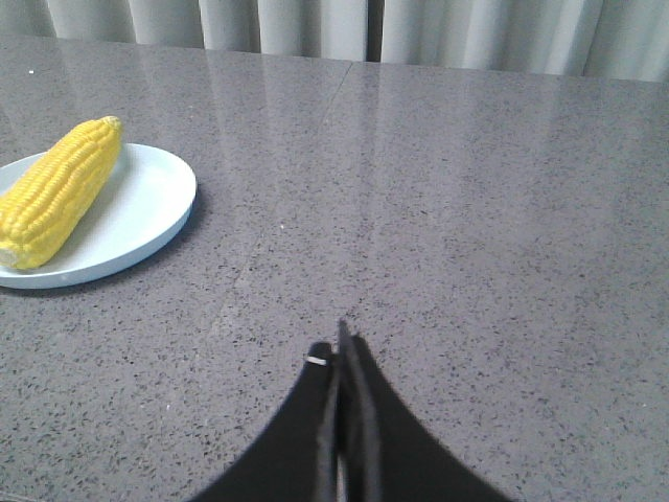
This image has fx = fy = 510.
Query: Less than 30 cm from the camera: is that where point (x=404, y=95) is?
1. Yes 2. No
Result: 2. No
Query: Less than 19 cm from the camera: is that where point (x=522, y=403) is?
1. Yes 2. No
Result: 2. No
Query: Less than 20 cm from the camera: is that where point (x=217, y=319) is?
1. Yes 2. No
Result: 2. No
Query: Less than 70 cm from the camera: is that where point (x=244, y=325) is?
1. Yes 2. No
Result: 1. Yes
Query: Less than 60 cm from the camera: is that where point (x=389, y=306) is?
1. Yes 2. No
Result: 1. Yes
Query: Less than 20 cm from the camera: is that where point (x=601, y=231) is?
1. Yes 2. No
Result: 2. No
